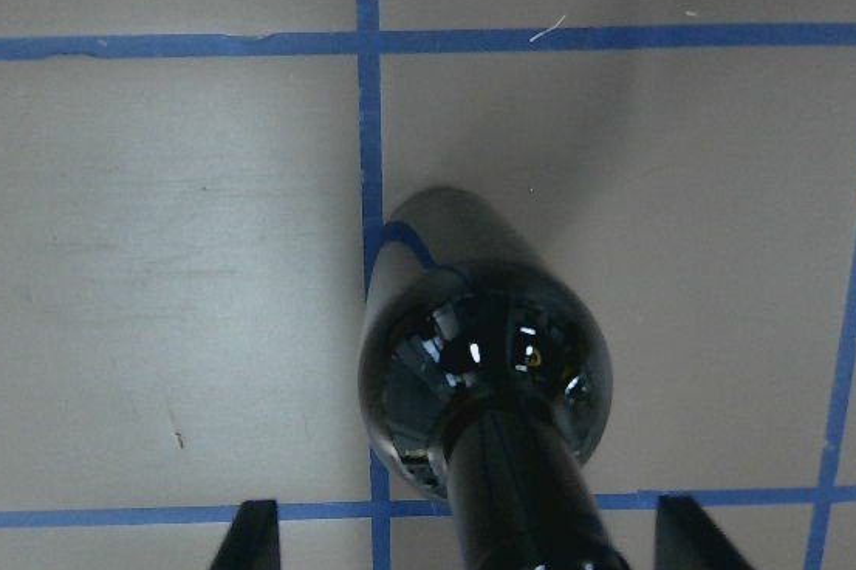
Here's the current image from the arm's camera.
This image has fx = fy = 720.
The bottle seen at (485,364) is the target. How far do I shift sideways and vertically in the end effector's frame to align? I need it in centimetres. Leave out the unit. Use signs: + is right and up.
[1, 3]
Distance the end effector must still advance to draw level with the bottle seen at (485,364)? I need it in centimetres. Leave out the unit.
2
